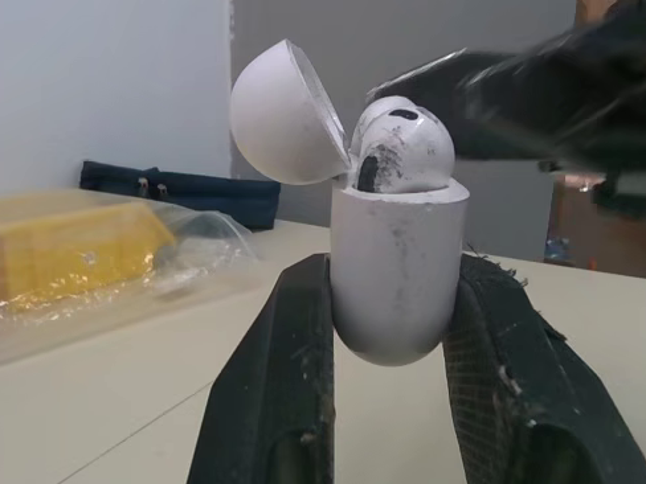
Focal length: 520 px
- Which one is closer up, the earbud case near (399, 263) or point (127, 327)?
= earbud case near (399, 263)
- Need depth of point (384, 221) from the camera. I need it in meters. Roughly is fine.
= 0.07
- Tell me which of point (90, 464) and point (150, 216) sits nearer to the lens.
= point (90, 464)
- farther from camera: point (454, 359) or point (172, 222)?
= point (172, 222)
- What's the distance to point (491, 273) from the camera position in meters? Roughly is fine.
= 0.08
- Compute the norm of the vector from the earbud case near (399, 263) to point (150, 216). I need it in meters. Roughly is fine.
= 0.49
